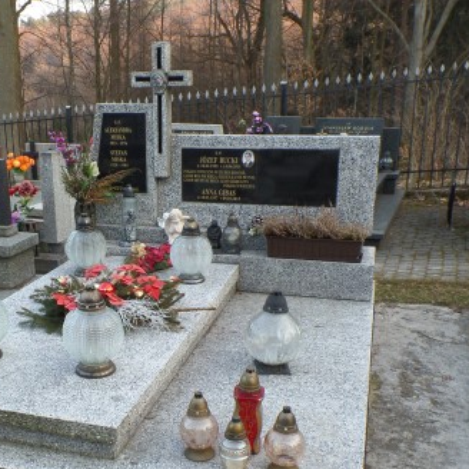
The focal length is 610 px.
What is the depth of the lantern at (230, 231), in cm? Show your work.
Edges: (233, 214), (230, 254)
True span ≈ 24.4 cm
Span in pixels = √((233 − 230)² + (254 − 214)²) = 40 px
Distance = focal length × true span / span in pixels = 610 × 24.4 / 40 = 372.1 cm
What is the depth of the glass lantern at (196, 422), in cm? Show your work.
Edges: (196, 391), (203, 461)
True span ≈ 23.6 cm
Span in pixels = √((203 − 196)² + (461 − 391)²) = 70 px
Distance = focal length × true span / span in pixels = 610 × 23.6 / 70 = 205.7 cm
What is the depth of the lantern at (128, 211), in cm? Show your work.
Edges: (128, 184), (130, 246)
True span ≈ 39.7 cm
Span in pixels = √((130 − 128)² + (246 − 184)²) = 62 px
Distance = focal length × true span / span in pixels = 610 × 39.7 / 62 = 390.6 cm
